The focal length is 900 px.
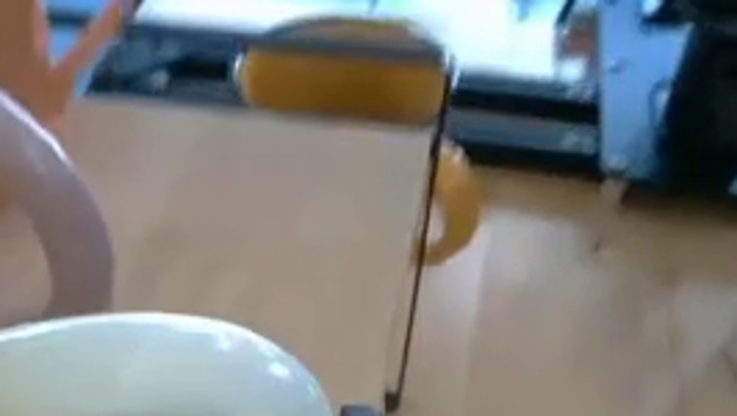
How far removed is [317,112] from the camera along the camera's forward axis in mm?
484

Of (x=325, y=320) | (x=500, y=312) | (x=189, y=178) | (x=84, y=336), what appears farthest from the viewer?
(x=500, y=312)

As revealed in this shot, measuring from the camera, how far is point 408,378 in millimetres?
442

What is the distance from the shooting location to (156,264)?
0.276m

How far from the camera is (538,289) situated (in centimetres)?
49.6

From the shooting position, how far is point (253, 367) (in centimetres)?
8.7

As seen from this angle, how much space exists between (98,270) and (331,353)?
0.086m

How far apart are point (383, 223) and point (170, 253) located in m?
0.070

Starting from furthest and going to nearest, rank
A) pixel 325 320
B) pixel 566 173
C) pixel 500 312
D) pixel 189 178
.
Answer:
pixel 566 173, pixel 500 312, pixel 189 178, pixel 325 320

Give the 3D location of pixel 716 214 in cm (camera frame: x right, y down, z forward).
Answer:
(19.3, 0.6, 54.8)

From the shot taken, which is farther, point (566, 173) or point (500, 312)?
point (566, 173)

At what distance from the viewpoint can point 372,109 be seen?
48.2 centimetres

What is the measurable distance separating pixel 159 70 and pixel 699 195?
0.345 metres

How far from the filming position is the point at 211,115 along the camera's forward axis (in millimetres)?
341

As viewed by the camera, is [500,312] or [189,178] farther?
[500,312]

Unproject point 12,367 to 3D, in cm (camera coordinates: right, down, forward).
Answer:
(-3.6, 1.6, 8.4)

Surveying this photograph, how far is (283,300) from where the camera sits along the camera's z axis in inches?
10.52

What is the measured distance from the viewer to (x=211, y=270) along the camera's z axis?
27.5cm

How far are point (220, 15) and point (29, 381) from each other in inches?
24.01

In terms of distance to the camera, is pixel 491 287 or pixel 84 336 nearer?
pixel 84 336

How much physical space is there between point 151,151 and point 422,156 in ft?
0.319

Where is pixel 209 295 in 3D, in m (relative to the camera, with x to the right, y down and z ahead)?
(-0.049, 0.026, 0.266)
